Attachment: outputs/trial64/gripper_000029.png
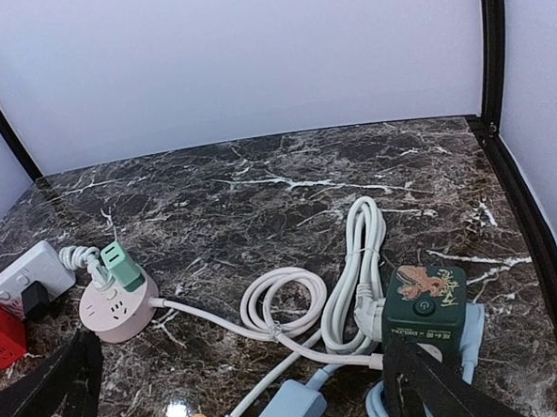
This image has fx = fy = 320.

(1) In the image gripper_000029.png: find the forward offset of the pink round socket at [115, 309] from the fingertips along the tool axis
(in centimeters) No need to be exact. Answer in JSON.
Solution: {"result_cm": 17}
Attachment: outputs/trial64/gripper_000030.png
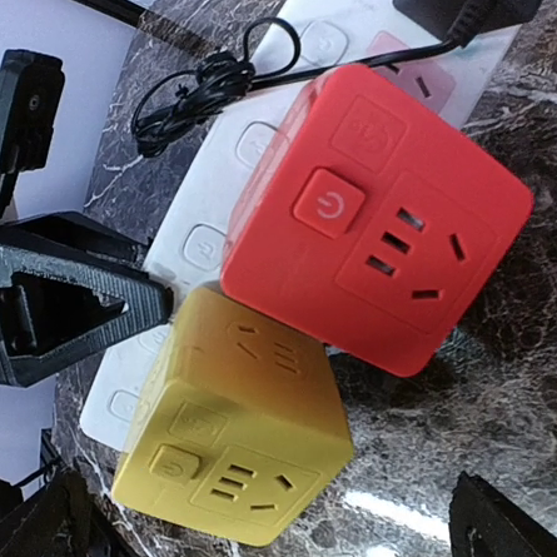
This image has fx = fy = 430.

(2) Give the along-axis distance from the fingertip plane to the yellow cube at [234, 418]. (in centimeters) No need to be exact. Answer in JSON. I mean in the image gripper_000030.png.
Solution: {"result_cm": 2}
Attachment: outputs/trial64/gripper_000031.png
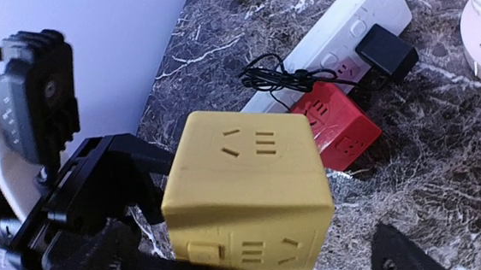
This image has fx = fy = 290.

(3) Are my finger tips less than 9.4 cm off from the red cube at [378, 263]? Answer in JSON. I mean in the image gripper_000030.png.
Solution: {"result": true}
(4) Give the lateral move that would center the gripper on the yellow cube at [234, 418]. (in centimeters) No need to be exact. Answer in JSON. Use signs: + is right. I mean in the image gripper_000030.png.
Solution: {"right_cm": -1}
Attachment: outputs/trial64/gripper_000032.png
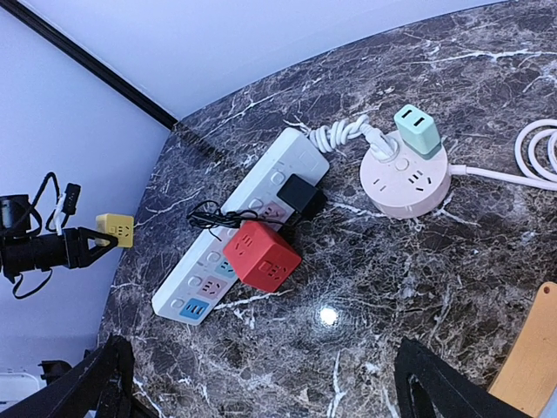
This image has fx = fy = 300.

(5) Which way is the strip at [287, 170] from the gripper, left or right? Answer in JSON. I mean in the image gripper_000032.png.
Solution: {"result": "right"}
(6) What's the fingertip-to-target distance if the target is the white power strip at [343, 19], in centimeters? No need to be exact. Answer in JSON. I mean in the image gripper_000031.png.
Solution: {"result_cm": 21}
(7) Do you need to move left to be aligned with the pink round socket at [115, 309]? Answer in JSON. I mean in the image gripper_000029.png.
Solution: {"result": true}
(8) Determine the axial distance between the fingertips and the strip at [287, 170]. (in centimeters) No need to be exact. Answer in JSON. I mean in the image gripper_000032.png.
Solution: {"result_cm": 28}
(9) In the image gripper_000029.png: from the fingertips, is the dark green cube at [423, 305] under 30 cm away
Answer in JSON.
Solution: {"result": true}
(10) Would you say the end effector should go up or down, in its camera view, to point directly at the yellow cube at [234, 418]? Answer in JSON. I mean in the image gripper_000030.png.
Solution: {"result": "up"}
